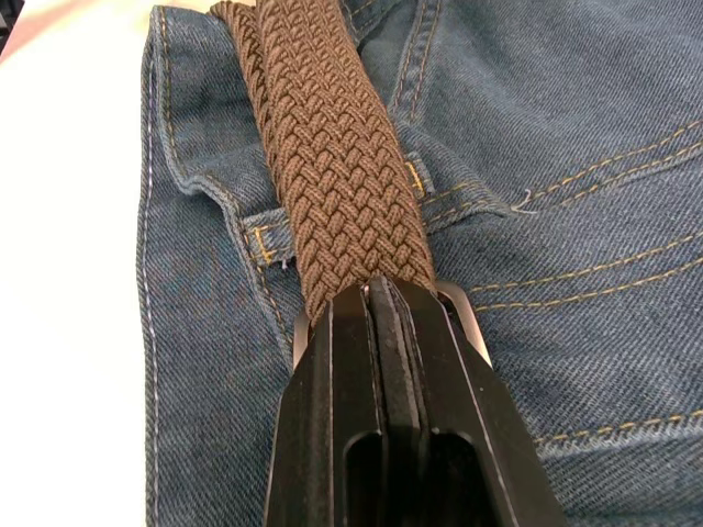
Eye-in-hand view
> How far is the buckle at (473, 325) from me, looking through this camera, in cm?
9 centimetres or so.
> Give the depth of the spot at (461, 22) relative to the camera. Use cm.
Its depth is about 18 centimetres.
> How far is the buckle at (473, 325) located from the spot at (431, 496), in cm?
Approximately 4 centimetres.
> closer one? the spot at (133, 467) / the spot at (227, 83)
The spot at (133, 467) is closer.
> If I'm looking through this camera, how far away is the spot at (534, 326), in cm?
10 centimetres or so.
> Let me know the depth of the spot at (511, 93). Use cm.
Close to 15 centimetres.
